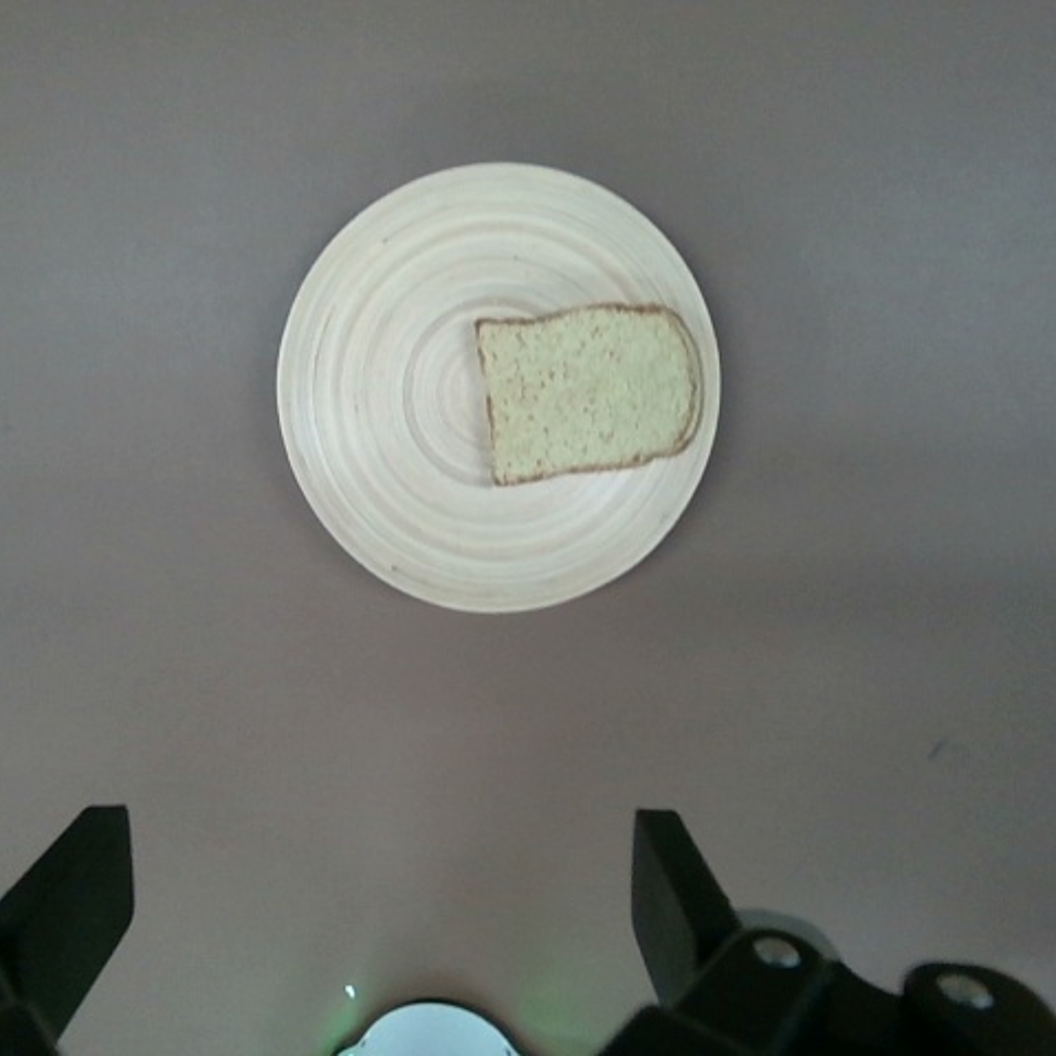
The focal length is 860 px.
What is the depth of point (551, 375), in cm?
58.4
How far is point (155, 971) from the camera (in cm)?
76.2
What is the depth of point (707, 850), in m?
0.680
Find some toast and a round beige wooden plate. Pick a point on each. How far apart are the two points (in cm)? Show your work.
Toast: pixel (588, 390), depth ≈ 57.8 cm
Round beige wooden plate: pixel (386, 419), depth ≈ 62.3 cm
Difference in the image plane ≈ 14.0 cm
Depth difference = 62.3 - 57.8 = 4.5 cm
Total distance = √(difference in the image plane² + depth difference²) = √(14.0² + 4.5²) = 14.7 cm
